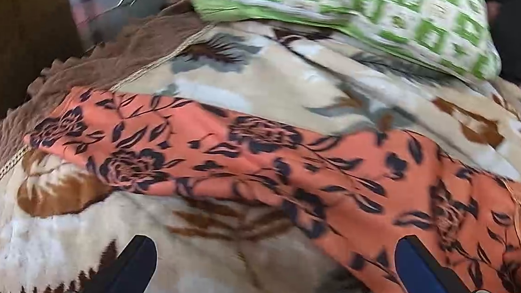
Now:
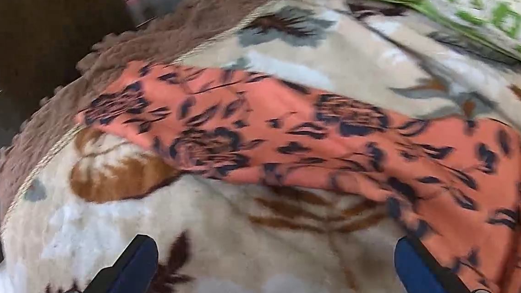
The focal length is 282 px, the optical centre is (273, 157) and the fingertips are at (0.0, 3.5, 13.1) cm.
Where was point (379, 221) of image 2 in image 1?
[288, 229]
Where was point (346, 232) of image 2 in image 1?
[255, 239]
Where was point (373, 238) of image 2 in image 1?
[281, 244]
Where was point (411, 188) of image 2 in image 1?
[316, 197]
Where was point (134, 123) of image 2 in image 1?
[73, 145]
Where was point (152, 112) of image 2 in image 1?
[89, 135]
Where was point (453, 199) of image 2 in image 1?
[358, 205]
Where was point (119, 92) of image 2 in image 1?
[61, 116]
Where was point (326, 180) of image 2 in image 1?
[228, 190]
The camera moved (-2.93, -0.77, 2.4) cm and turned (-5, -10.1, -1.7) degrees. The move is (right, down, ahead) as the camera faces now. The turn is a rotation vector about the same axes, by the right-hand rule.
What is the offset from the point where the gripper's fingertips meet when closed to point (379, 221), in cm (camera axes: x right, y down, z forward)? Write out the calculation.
Same point in image 1: (288, 229)
Lens distortion: too large to triangulate
Estimated depth ≈ 18.8 cm
Right of the camera ≈ 7.5 cm
Down from the camera ≈ 4.6 cm
Offset = (right, down, depth) − fingertips = (7.5, 4.6, 18.8) − (0.0, 3.5, 13.1) = (7.5, 1.1, 5.7) cm
Between the fingers? no
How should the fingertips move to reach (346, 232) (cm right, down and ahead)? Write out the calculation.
Same point in image 1: (255, 239)
Lens distortion: too large to triangulate
Estimated depth ≈ 18.4 cm
Right of the camera ≈ 5.0 cm
Down from the camera ≈ 5.2 cm
Offset = (right, down, depth) − fingertips = (5.0, 5.2, 18.4) − (0.0, 3.5, 13.1) = (5.0, 1.7, 5.3) cm
Between the fingers? no
